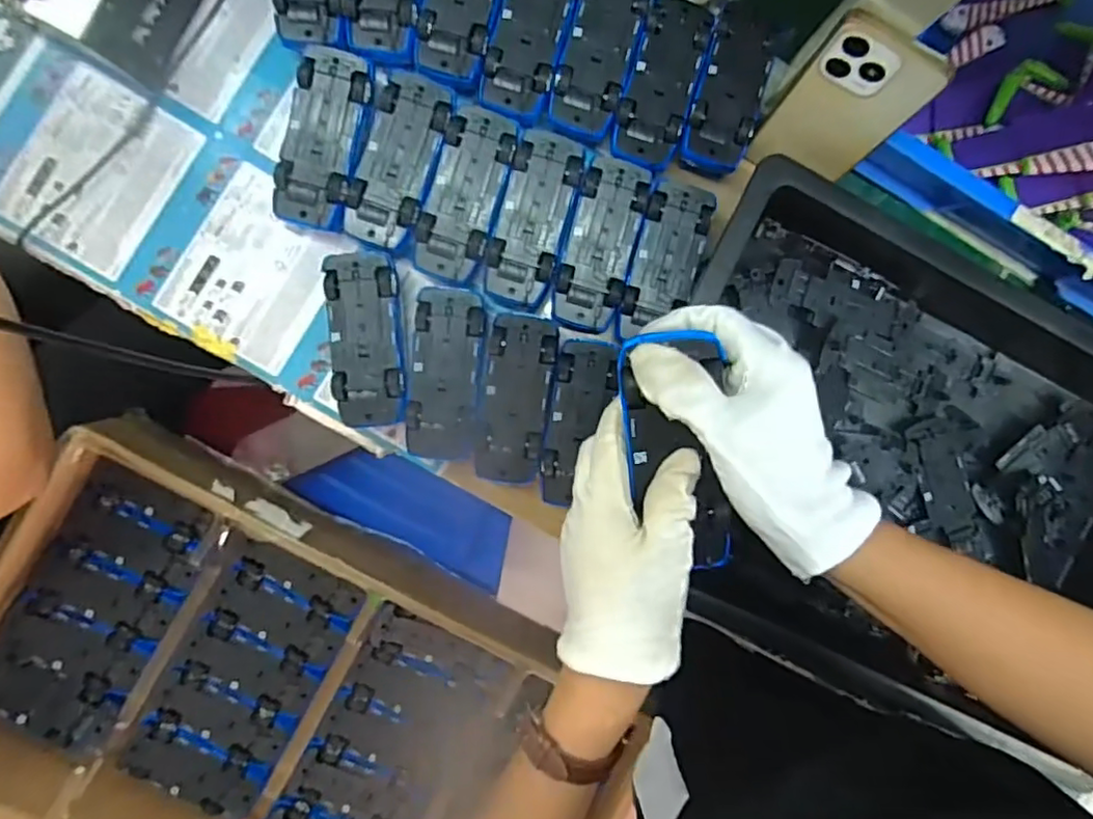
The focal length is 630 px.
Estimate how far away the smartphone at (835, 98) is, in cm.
43.8
